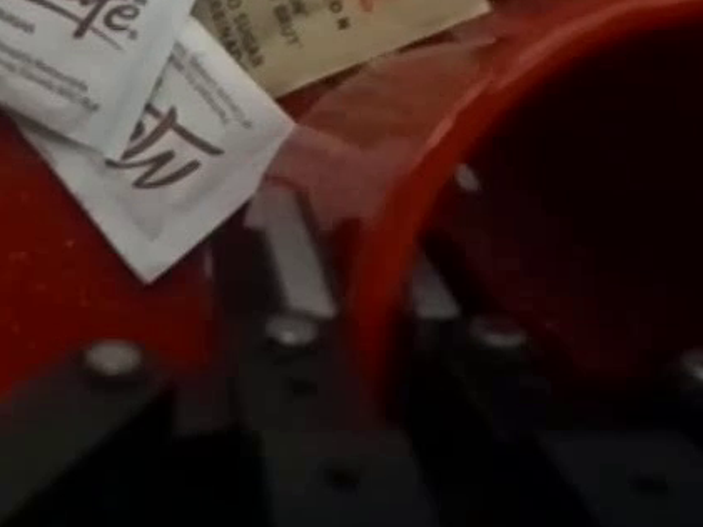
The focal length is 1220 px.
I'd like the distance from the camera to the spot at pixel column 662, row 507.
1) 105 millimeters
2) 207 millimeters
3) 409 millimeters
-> 1)
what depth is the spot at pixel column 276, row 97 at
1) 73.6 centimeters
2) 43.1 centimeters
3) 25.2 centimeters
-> 3)
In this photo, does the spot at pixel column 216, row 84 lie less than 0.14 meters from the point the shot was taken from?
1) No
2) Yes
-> 1)
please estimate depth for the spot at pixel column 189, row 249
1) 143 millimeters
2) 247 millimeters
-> 2)
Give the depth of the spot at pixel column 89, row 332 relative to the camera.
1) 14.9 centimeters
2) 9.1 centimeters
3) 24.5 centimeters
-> 3)
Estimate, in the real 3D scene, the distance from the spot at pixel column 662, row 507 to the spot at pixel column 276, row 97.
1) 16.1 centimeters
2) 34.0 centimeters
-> 1)
